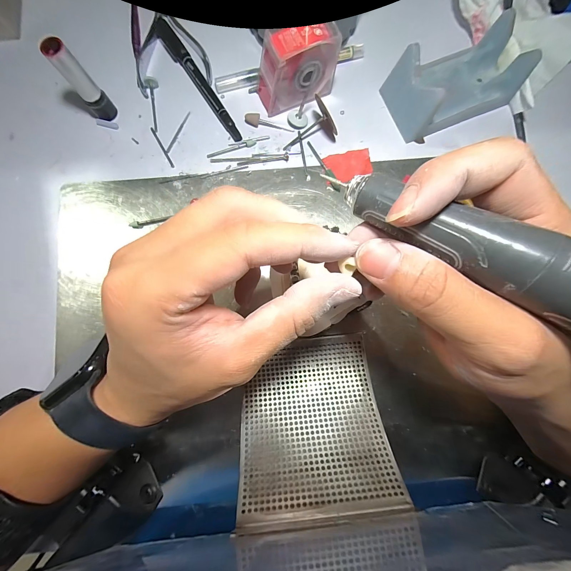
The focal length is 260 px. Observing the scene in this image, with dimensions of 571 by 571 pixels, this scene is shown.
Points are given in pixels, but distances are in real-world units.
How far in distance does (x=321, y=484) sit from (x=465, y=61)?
1.198 feet

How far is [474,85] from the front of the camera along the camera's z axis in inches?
9.41

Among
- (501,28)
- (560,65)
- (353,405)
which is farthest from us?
(560,65)

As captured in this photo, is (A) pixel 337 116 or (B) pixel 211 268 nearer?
(B) pixel 211 268

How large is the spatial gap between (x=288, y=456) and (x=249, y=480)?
2.7 centimetres

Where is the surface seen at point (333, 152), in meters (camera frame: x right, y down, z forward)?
(0.043, -0.121, 0.236)

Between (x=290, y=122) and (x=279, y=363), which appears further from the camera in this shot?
(x=290, y=122)

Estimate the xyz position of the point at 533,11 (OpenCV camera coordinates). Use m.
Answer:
(0.240, -0.266, 0.251)

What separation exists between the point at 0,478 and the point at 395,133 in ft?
1.169

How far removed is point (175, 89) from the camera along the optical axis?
244mm

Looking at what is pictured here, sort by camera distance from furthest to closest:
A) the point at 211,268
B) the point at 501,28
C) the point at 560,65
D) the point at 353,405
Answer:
the point at 560,65 > the point at 501,28 > the point at 353,405 > the point at 211,268

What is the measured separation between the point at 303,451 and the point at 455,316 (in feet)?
0.440

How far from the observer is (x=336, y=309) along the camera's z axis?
185 mm

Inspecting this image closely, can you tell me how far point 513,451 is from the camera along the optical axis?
0.189 m

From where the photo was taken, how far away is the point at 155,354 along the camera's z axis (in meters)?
0.099

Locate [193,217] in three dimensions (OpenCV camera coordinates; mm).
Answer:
(-37, -27, 103)

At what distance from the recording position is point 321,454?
17.0 centimetres

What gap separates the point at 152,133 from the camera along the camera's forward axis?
237 mm

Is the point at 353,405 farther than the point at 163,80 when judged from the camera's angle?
No

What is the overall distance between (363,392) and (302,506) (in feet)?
0.268

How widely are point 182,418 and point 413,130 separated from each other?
325mm

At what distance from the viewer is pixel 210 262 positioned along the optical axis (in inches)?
3.63

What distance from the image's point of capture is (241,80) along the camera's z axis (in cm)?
24.0
